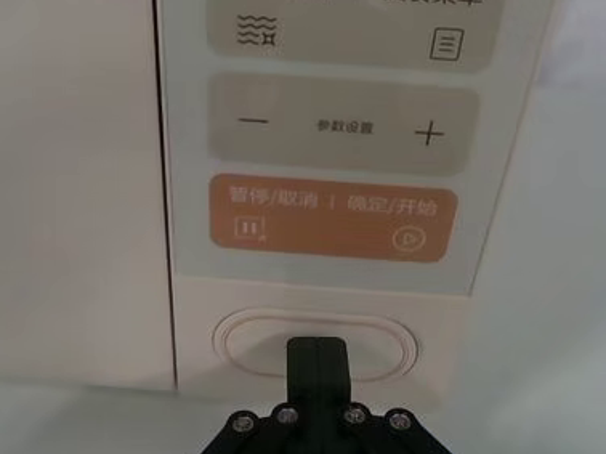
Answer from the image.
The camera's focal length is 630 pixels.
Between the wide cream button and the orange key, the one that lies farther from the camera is the wide cream button.
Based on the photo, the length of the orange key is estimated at 5.9 centimeters.
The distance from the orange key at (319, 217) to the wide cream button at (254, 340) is 4.9 centimeters.
